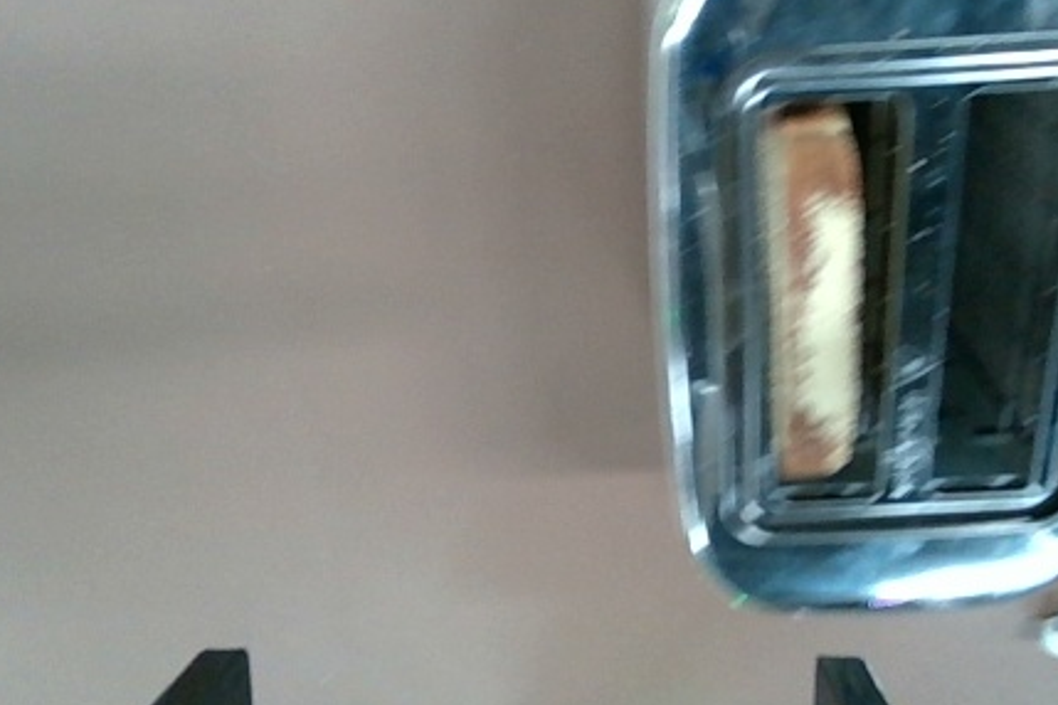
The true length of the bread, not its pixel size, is 10 cm.
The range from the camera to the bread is 25 cm.
